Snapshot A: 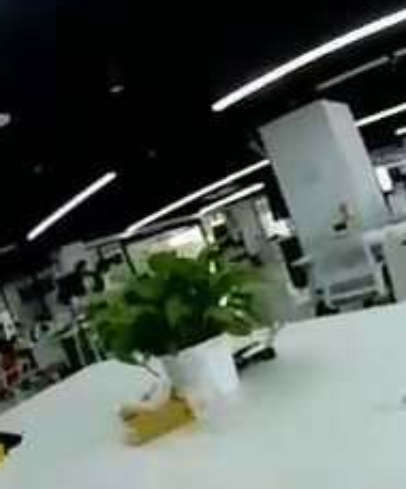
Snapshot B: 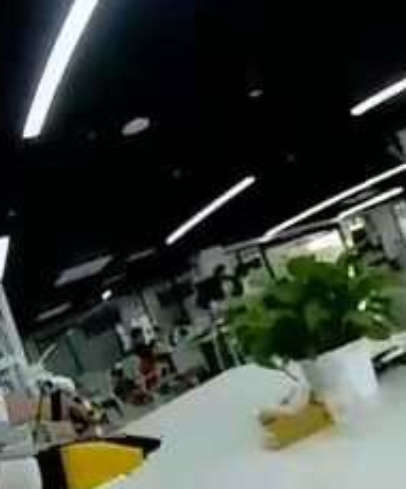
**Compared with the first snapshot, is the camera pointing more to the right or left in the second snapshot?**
left

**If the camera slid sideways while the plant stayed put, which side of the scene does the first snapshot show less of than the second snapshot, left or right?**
left

